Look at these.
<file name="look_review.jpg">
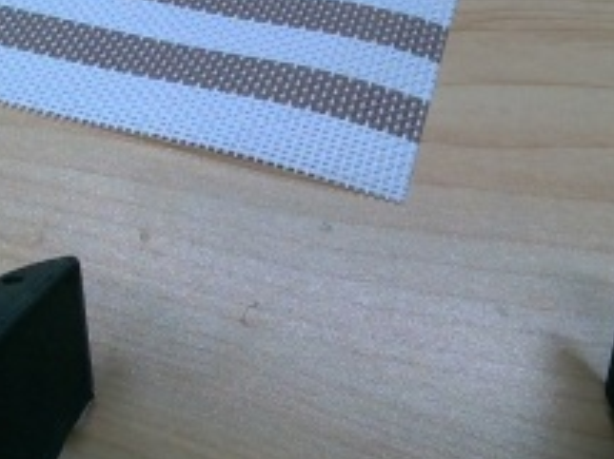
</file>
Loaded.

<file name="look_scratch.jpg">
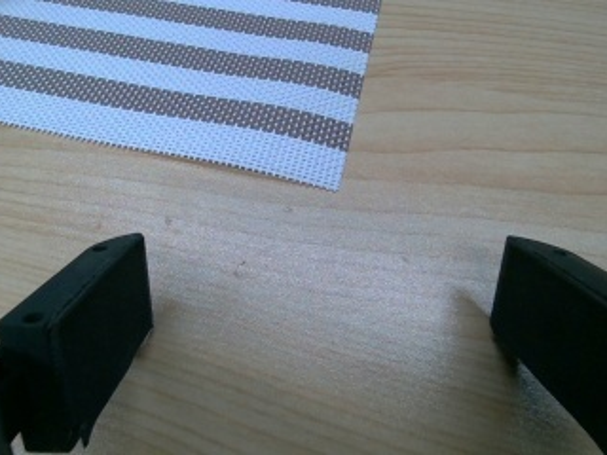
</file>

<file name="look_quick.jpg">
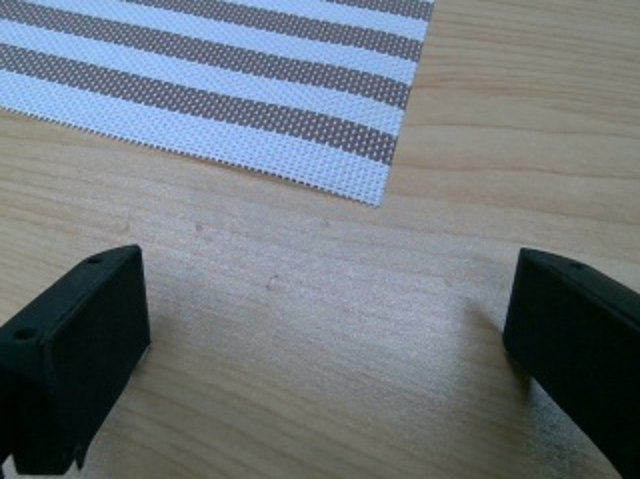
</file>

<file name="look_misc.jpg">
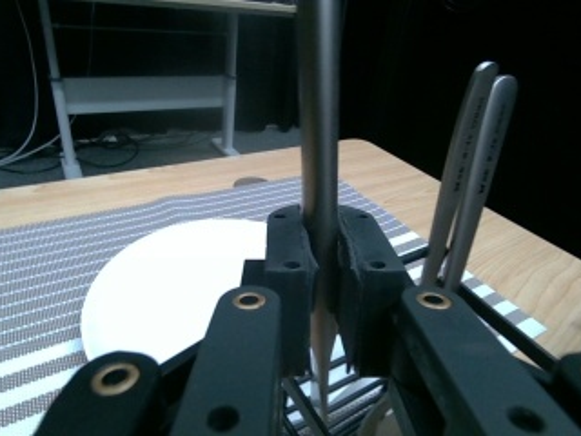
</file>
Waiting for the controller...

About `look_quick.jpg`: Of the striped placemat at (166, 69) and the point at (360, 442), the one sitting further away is the striped placemat at (166, 69).
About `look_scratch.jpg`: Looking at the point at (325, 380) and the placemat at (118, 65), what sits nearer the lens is the point at (325, 380).
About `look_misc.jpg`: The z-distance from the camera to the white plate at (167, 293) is 0.298 meters.
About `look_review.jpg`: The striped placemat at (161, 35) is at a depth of 0.138 meters.
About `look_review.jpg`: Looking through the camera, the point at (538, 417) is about 0.098 meters away.
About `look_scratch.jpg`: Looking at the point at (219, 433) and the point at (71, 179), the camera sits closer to the point at (219, 433).
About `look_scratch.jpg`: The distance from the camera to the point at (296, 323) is 0.100 meters.
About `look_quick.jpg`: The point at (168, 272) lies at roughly 0.106 meters from the camera.
